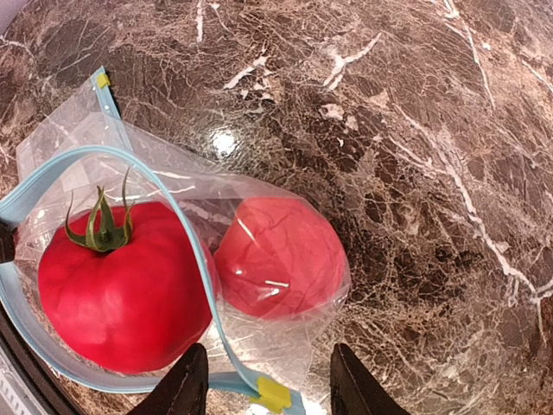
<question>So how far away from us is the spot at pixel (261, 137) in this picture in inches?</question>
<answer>7.6 inches</answer>
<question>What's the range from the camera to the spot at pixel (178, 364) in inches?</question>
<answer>3.0 inches</answer>
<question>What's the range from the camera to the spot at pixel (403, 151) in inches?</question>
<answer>7.1 inches</answer>
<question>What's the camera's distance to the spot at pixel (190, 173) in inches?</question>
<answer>7.8 inches</answer>
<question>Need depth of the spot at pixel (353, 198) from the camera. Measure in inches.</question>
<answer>7.2 inches</answer>
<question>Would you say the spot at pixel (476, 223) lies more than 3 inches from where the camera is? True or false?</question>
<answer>true</answer>
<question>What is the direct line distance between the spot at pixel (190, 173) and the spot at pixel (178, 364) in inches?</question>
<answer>5.6 inches</answer>
